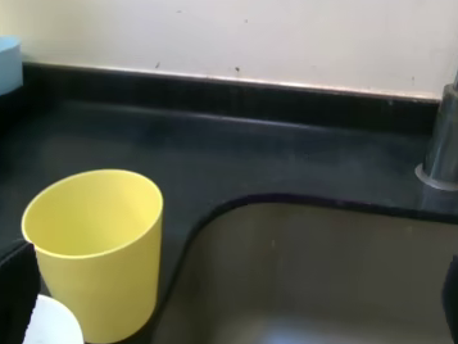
> Before grasping the yellow cup @ (91, 218), should you move the gripper right? Format: JSON
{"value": false}
> Quick check: fingertips to the yellow cup @ (91, 218), along the approach axis, how far? (Unit: cm) Format: JSON
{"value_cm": 13.5}
